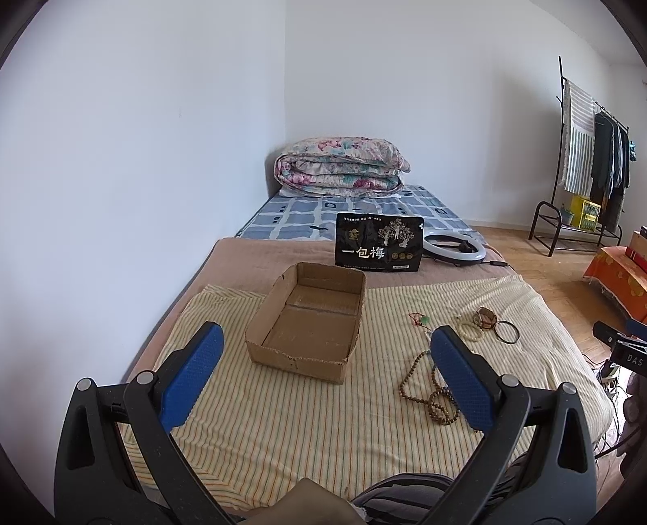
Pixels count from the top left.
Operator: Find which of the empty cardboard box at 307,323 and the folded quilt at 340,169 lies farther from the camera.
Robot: folded quilt
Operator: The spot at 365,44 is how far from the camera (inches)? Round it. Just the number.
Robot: 49
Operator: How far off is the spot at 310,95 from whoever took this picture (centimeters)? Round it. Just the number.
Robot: 148
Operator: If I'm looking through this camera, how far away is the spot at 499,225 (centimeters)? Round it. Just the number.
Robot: 185
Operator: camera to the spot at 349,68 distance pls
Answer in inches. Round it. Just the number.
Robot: 53
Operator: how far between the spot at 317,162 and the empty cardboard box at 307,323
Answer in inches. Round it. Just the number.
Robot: 40
